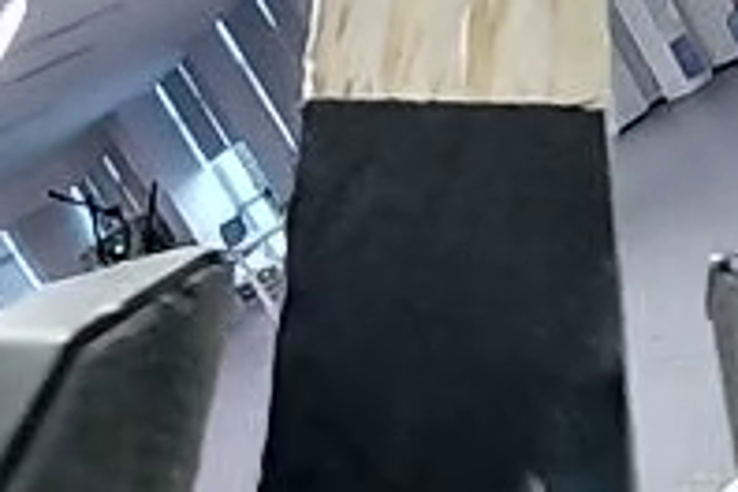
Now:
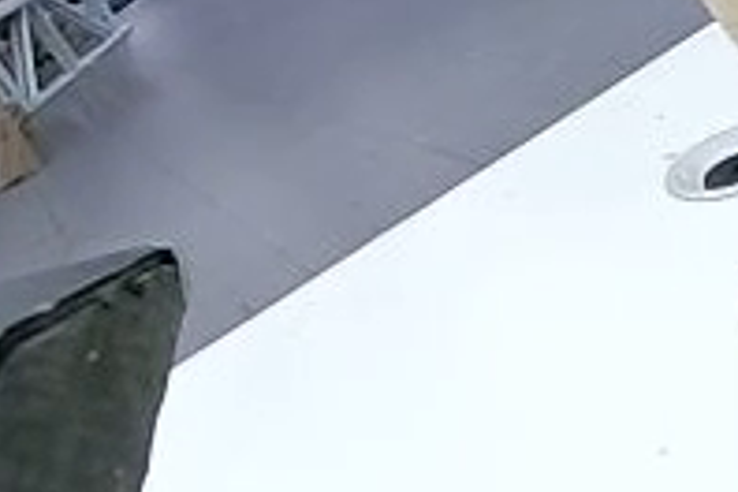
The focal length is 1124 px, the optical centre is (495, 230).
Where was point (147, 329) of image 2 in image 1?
on the gripper
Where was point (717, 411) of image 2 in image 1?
out of view
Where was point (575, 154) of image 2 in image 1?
out of view
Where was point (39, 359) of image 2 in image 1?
on the gripper
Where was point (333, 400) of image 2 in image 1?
out of view
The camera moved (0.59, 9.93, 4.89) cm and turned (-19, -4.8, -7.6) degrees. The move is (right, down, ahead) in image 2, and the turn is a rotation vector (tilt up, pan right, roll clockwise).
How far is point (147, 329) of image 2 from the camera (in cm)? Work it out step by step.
Same point in image 1: it moves with the camera, so can't triangulate
Estimated depth: about 9.4 cm
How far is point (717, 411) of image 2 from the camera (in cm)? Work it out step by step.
Same point in image 1: out of view, so can't triangulate
Estimated depth: about 31.0 cm
